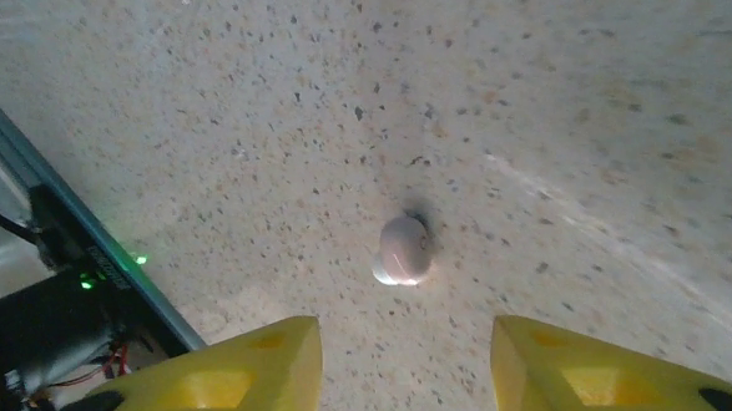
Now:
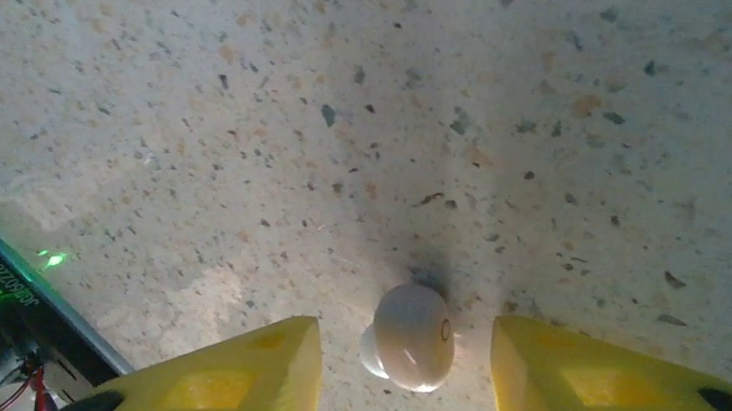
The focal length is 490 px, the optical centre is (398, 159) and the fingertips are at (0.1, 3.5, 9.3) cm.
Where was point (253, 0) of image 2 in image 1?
[319, 48]
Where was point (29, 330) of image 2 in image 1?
[121, 311]
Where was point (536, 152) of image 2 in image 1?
[468, 125]
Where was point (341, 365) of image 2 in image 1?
[361, 296]
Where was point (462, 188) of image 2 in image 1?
[432, 152]
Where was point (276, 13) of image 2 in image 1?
[331, 54]
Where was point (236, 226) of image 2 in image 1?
[296, 196]
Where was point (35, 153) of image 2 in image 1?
[155, 159]
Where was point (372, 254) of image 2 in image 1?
[382, 203]
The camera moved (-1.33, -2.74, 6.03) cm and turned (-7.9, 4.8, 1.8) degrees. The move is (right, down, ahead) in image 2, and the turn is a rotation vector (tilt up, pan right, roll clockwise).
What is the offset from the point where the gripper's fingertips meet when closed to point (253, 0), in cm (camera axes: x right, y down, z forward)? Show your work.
Match in image 1: (319, 48)
Lens distortion: small
Without the rotation = (319, 48) rotated by (7.9, -4.8, -1.8) degrees = (267, -25)
Disparity in y = -25 - 0 = -25 px
Pixels from centre = -25 - 159 = -184 px
Depth = (focal length * move down - pixels from centre * move ahead) / disparity = (490 * (-2.74) - (-184) * 6.03) / (-25) = (-1342.6 - (-1109.52)) / (-25) = -233.08 / (-25) = 9.3 cm
Right of the camera = (x - centre x) * depth / focal length = (253 - 398) * 9.3 / 490 = -2.8 cm
Down from the camera = (y - centre y) * depth / focal length = (0 - 159) * 9.3 / 490 = -3.0 cm
Offset = (right, down, depth) - fingertips = (-2.8, -3.0, 9.3) - (0.1, 3.5, 9.3) = (-2.9, -6.5, 0.0) cm
Between the fingers? no
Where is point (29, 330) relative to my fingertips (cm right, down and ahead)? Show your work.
Match in image 1: (121, 311)
Lens distortion: small
Without the rotation = (121, 311) rotated by (7.9, -4.8, -1.8) degrees = (79, 255)
Disparity in y = 255 - 330 = -75 px
Pixels from centre = 255 - 159 = 96 px
Depth = (focal length * move down - pixels from centre * move ahead) / disparity = (490 * (-2.74) - 96 * 6.03) / (-75) = (-1342.6 - 578.88) / (-75) = -1921.48 / (-75) = 25.6 cm
Right of the camera ~ -19.6 cm
Down from the camera ~ 9.1 cm
Offset = (right, down, depth) - fingertips = (-19.6, 9.1, 25.6) - (0.1, 3.5, 9.3) = (-19.7, 5.6, 16.3) cm
Between the fingers? no
